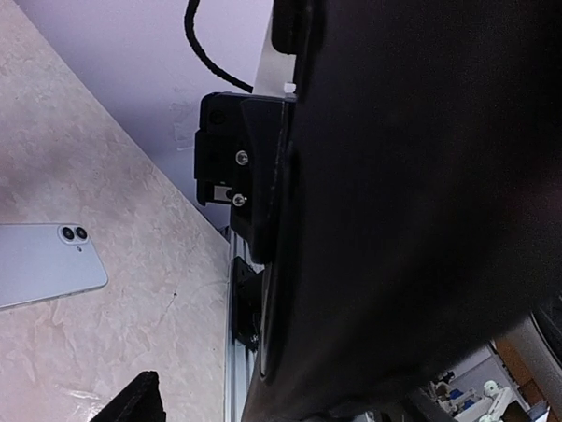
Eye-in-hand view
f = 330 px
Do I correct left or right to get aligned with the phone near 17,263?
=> left
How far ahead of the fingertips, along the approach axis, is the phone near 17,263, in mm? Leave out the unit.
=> 115
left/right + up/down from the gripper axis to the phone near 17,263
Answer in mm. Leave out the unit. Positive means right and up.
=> -199, -34
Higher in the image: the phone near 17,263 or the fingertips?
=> the phone near 17,263
